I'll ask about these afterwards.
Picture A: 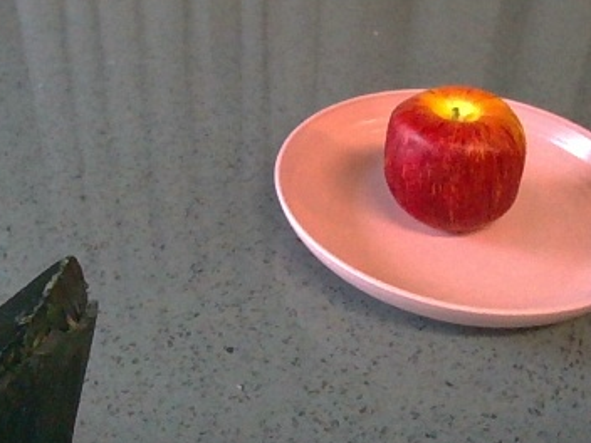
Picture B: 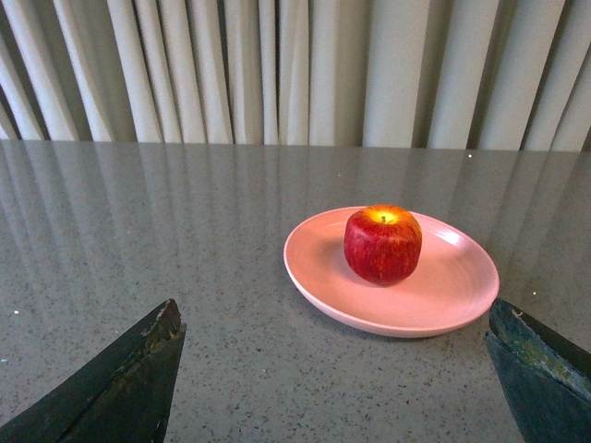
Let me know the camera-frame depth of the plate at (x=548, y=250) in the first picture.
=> 0.329m
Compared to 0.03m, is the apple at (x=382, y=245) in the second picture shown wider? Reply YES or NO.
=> YES
